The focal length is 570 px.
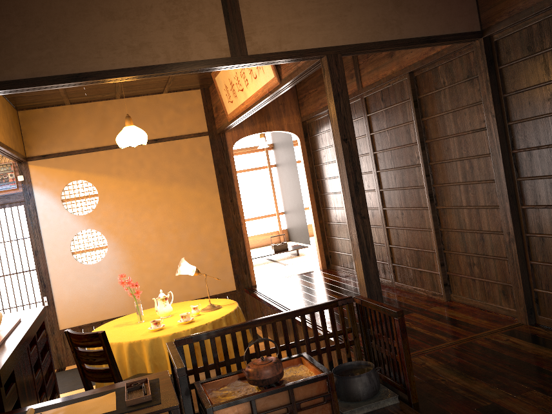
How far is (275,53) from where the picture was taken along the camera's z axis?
3447 mm

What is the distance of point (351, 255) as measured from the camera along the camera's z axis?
6.91 m

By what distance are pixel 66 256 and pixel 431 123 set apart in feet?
14.6

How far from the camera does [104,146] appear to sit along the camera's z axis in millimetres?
6908

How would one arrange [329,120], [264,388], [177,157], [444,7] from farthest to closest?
[177,157] > [329,120] > [444,7] > [264,388]

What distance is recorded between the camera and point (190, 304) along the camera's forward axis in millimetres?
5560

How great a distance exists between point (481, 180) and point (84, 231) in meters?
14.8

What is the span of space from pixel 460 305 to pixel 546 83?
203 cm

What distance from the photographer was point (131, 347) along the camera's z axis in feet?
14.7

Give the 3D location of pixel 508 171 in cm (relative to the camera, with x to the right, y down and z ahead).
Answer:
(160, -25, 390)

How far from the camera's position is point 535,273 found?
3883 mm

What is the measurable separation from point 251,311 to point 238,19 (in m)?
4.49

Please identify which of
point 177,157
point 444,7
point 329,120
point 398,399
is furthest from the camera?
point 177,157

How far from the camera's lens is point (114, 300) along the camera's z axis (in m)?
6.93

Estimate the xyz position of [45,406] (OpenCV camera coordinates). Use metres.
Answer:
(-1.19, 1.03, 2.99)

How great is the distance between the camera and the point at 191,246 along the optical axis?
283 inches

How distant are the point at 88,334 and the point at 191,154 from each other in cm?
373

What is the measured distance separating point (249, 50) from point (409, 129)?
2.12m

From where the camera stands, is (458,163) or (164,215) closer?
(458,163)

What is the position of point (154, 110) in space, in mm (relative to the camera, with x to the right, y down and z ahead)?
(-1500, -1191, 7073)

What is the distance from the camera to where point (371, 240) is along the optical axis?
362cm

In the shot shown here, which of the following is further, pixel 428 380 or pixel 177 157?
pixel 177 157

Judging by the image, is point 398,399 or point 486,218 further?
point 486,218
